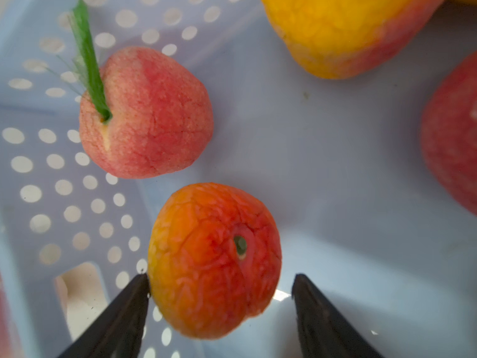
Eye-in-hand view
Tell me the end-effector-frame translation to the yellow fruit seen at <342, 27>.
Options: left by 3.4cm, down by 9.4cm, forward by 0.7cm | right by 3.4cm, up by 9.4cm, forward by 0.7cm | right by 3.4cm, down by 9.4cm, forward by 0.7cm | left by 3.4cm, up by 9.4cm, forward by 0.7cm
right by 3.4cm, up by 9.4cm, forward by 0.7cm
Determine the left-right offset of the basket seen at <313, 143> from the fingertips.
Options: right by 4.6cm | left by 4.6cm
right by 4.6cm
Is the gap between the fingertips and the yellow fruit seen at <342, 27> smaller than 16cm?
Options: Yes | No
Yes
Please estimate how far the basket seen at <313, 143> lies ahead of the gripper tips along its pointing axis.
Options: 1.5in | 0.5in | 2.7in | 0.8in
1.5in
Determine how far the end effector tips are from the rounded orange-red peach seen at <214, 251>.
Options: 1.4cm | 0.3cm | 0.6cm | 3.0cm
3.0cm
